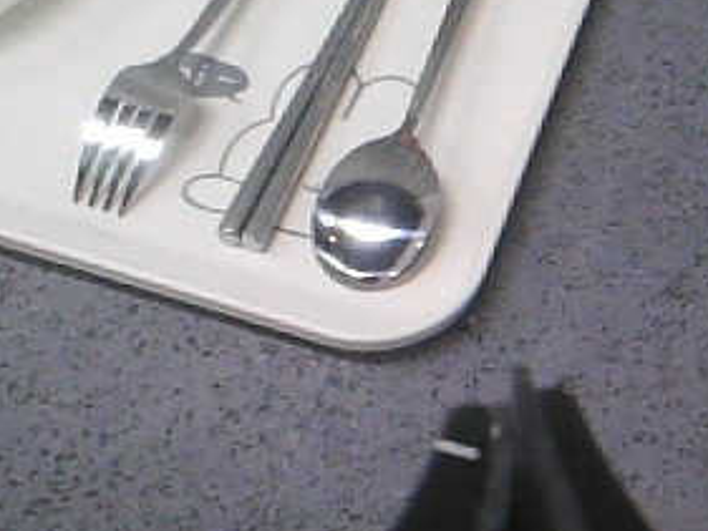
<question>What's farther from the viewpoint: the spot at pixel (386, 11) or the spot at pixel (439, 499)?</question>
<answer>the spot at pixel (386, 11)</answer>
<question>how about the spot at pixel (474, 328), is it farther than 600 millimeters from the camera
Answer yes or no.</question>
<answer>no</answer>
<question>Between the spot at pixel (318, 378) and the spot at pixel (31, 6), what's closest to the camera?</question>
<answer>the spot at pixel (318, 378)</answer>
